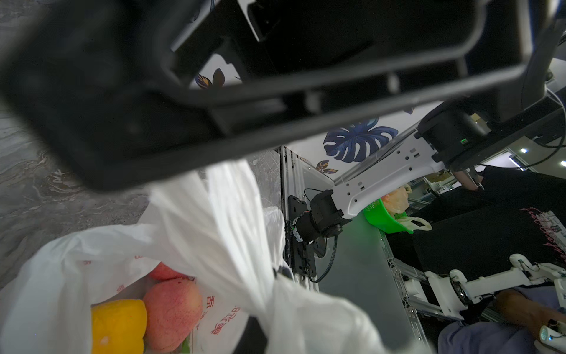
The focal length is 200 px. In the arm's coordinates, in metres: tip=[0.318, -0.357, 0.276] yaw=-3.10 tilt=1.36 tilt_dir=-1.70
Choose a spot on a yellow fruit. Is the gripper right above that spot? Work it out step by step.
Yellow fruit: pixel (121, 316)
Where the gripper would land: (151, 346)
Error right in the picture ≈ -0.042 m
Error up in the picture ≈ 0.016 m
Picture right, in the arm's axes = (cos(yaw), sin(yaw)) = (cos(-3.10), sin(-3.10)) = (-0.999, -0.042)
Picture up, in the arm's axes = (-sin(yaw), cos(yaw)) = (0.042, -0.999)
Move = error right × picture right + error up × picture up = -0.042 × (-0.999, -0.042) + 0.016 × (0.042, -0.999) = (0.043, -0.014) m
Goal = tip + move = (0.318, -0.357) + (0.043, -0.014) = (0.361, -0.371) m
Length of the move = √(0.043² + (-0.014)²) = 0.045 m
Lined up (within 0.02 m)? 0.045 ≥ 0.02, so no
